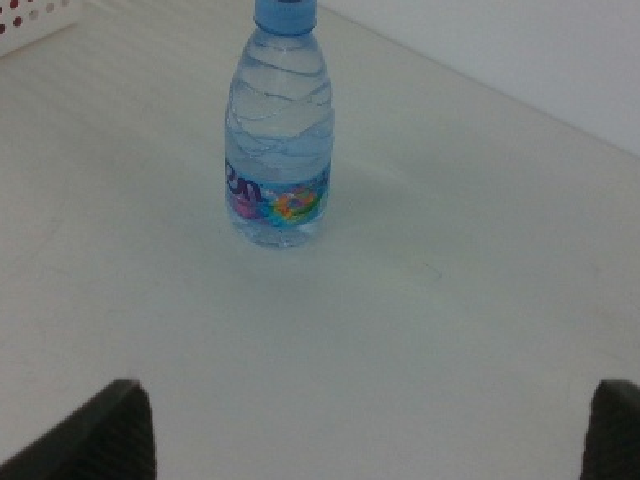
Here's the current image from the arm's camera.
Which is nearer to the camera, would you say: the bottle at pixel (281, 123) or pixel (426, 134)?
It's the bottle at pixel (281, 123).
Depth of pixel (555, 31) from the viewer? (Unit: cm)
Depth: 55.9 centimetres.
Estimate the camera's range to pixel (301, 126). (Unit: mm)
Roughly 413 millimetres.
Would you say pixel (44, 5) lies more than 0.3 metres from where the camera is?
Yes.
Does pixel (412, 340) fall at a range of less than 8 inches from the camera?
No.
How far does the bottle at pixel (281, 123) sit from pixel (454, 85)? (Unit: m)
Best guess: 0.284 metres.
